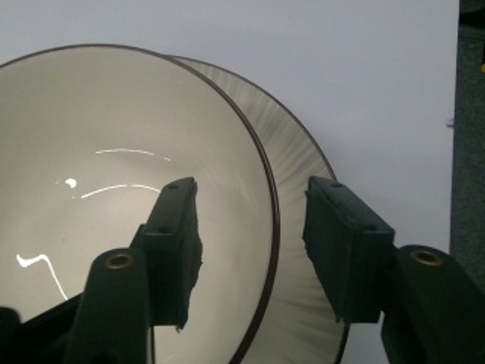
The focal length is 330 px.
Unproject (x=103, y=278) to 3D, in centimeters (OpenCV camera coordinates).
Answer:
(-2.6, 1.8, 6.0)

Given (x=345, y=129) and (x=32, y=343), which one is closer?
(x=32, y=343)

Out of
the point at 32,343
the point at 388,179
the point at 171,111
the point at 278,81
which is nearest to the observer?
the point at 32,343

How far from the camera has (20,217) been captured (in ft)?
0.521

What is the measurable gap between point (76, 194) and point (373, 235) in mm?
148

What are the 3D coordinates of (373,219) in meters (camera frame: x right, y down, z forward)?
(0.029, 0.008, 0.076)

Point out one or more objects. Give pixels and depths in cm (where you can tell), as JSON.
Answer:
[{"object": "bowl", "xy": [53, 188], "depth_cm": 16.2}, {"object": "plate", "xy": [296, 182]}]

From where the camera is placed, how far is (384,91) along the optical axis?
7.25 inches

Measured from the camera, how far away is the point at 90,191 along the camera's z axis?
16.6cm

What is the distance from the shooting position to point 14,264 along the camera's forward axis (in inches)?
6.19

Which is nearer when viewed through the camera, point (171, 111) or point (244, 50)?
point (171, 111)

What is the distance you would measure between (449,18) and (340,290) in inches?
7.82

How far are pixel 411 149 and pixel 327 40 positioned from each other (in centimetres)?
8.0

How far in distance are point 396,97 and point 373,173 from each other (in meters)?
0.048

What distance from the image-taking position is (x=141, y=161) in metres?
0.165

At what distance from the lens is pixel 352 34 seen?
0.649 feet

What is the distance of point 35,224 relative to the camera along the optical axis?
16.2 cm

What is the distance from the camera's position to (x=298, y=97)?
0.183 m
